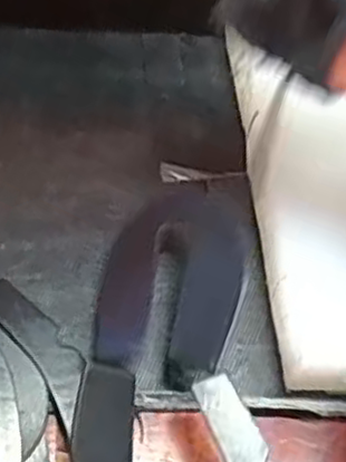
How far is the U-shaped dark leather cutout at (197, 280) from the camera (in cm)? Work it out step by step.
Edge pixels: (187, 189), (187, 367)
Physical span ~ 10.7 cm
Span in the image = 367 - 189 = 178 px
Focal length ~ 760 px
Depth = focal length * physical span / span in the image = 760 * 10.7 / 178 = 45.7 cm
